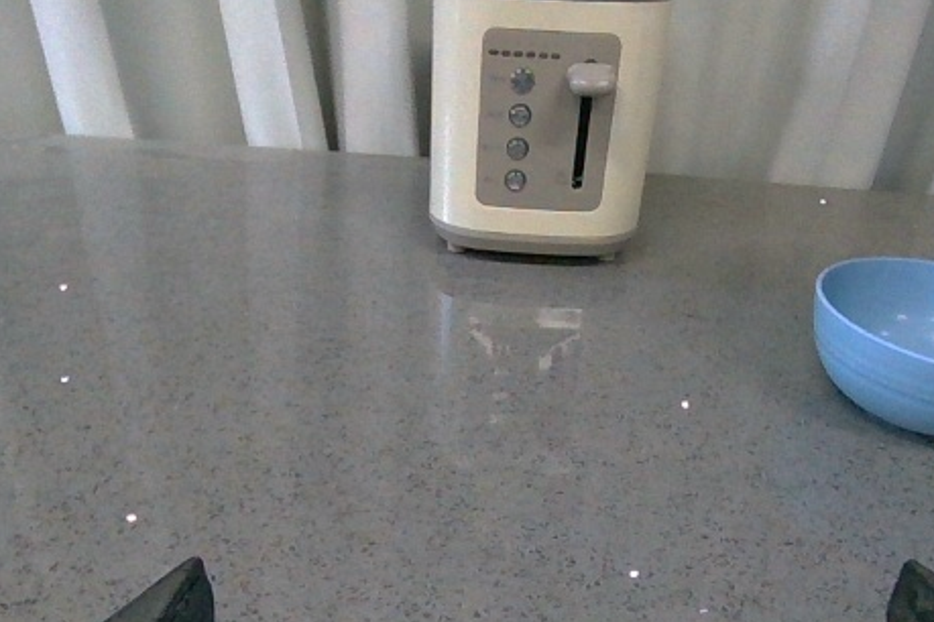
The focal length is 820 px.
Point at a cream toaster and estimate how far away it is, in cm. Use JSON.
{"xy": [546, 41], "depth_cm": 49.9}
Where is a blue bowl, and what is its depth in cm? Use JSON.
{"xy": [926, 366], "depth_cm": 36.3}
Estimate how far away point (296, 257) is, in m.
0.598
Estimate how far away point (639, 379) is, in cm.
45.6
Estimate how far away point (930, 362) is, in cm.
36.1
